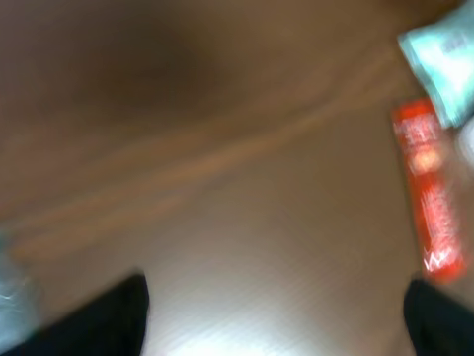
Relative to the gripper, how far over to the left or right is the green packet located at <462, 50> (m)? Answer: 0.157 m right
How far must the jaws travel forward to reach the level of the green packet located at <462, 50> (m)? Answer: about 0.223 m
